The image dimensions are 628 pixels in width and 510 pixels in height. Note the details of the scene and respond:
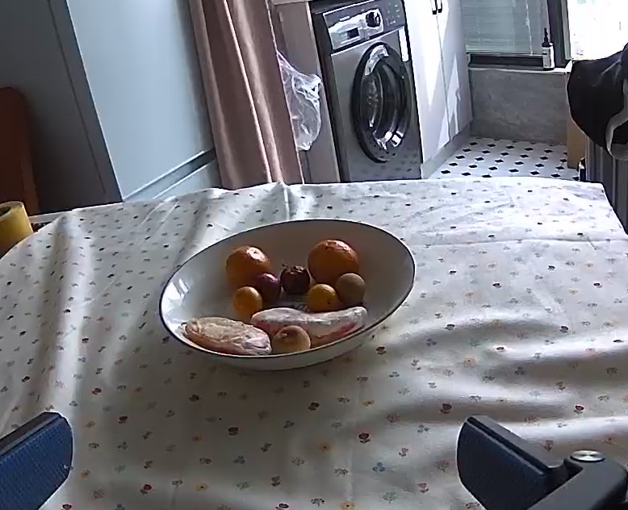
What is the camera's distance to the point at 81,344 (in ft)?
1.68

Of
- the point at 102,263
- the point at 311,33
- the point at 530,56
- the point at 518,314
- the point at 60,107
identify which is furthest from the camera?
the point at 530,56

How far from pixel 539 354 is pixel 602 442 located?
9.4 cm

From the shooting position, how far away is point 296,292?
20.65 inches

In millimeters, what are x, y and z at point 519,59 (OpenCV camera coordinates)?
(1069, -1004, 2867)

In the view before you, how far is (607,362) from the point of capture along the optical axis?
15.22 inches

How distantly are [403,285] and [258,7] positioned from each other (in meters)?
1.22

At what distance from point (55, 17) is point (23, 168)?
0.34 meters

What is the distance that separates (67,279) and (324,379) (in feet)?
1.08

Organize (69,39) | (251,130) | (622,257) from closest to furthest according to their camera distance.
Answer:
(622,257), (69,39), (251,130)

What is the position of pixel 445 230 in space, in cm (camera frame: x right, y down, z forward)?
(13.4, -2.6, 60.7)

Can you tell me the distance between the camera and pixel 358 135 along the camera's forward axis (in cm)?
206.7

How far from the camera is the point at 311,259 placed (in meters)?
0.53

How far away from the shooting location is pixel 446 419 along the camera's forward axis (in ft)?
1.24

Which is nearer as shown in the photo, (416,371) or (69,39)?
(416,371)

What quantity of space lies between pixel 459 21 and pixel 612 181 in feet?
5.76

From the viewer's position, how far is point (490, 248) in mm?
558

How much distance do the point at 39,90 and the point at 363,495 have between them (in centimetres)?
123.9

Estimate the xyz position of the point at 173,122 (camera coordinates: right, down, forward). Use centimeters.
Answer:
(-33.2, -32.1, 139.5)

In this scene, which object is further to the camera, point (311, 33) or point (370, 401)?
point (311, 33)

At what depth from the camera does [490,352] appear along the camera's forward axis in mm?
427

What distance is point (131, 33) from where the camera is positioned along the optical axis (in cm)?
124.6

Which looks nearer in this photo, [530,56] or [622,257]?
[622,257]
